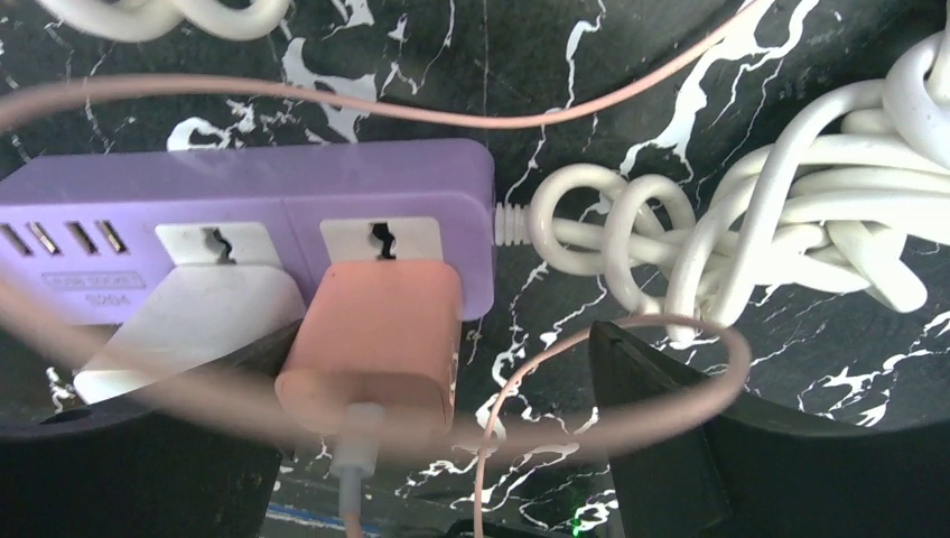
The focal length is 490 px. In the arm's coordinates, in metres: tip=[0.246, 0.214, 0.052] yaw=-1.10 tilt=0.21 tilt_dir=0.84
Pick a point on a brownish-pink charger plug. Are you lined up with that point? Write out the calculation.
Brownish-pink charger plug: at (374, 352)
Spot straight below the gripper: (461, 255)
Offset right in the picture ≈ -0.014 m
Offset up in the picture ≈ 0.023 m, ignoring height (the point only appears below the landing spot because of the viewpoint)
Picture right, in the arm's axes = (cos(yaw), sin(yaw)) = (cos(-1.10), sin(-1.10)) = (0.454, -0.891)
Picture up, in the arm's axes = (-sin(yaw), cos(yaw)) = (0.891, 0.454)
Move = offset right · picture right + offset up · picture up = -0.014 · (0.454, -0.891) + 0.023 · (0.891, 0.454) = (0.014, 0.023) m
Target = tip + move = (0.246, 0.214) + (0.014, 0.023) = (0.260, 0.237) m
Length of the move = √(0.014² + 0.023²) = 0.027 m
Lined up (within 0.02 m)? 0.027 ≥ 0.02, so no
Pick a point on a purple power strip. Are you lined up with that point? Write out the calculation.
Purple power strip: at (87, 201)
Spot straight below the gripper: (461, 255)
Offset right in the picture ≈ -0.103 m
Offset up in the picture ≈ 0.038 m
Picture right, in the arm's axes = (cos(yaw), sin(yaw)) = (cos(-1.10), sin(-1.10)) = (0.454, -0.891)
Picture up, in the arm's axes = (-sin(yaw), cos(yaw)) = (0.891, 0.454)
Move = offset right · picture right + offset up · picture up = -0.103 · (0.454, -0.891) + 0.038 · (0.891, 0.454) = (-0.013, 0.109) m
Target = tip + move = (0.246, 0.214) + (-0.013, 0.109) = (0.233, 0.323) m
Length of the move = √((-0.013)² + 0.109²) = 0.110 m
Lined up (within 0.02 m)? 0.110 ≥ 0.02, so no
